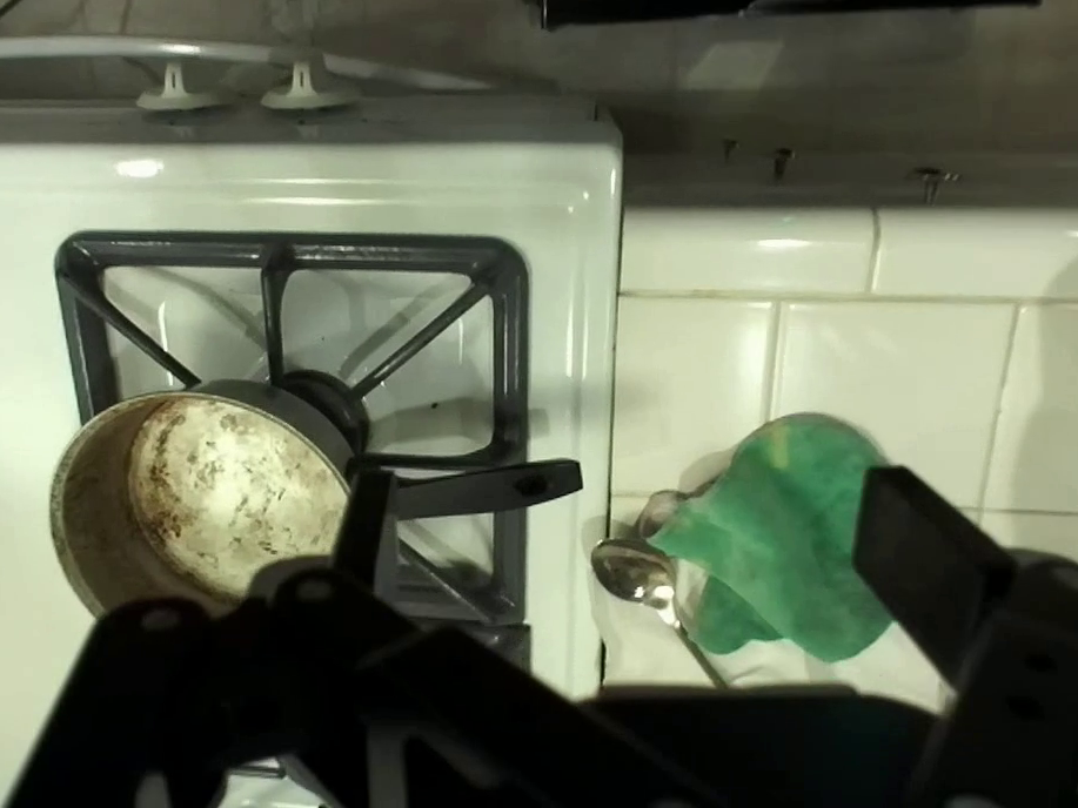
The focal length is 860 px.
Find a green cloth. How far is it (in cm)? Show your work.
Position in the image: (789, 538)
Endpoints: (767, 423), (771, 639)
Size in pixels = sqrt((771 - 767)**2 + (639 - 423)**2) = 216 px
Real size ~ 11.6 cm
Depth = focal length * real size / size in pixels = 860 * 11.6 / 216 = 46.2 cm
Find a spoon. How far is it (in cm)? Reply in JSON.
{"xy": [635, 571], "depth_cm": 49.0}
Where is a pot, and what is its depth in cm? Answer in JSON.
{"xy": [218, 479], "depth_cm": 50.7}
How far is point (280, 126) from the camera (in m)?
0.491
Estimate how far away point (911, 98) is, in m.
1.046
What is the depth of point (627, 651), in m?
0.502
